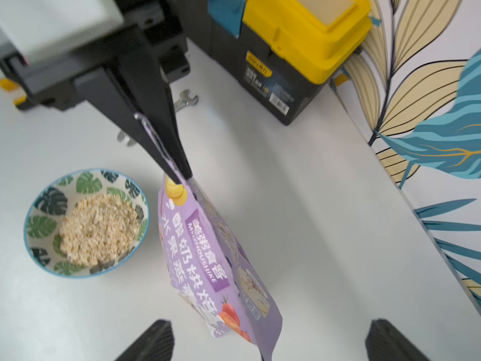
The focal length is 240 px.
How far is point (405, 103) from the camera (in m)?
0.45
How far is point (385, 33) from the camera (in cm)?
43.2
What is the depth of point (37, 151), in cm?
33.3
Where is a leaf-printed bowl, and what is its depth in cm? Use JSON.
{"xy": [57, 199], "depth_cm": 28.5}
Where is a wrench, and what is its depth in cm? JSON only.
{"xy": [187, 100], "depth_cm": 42.6}
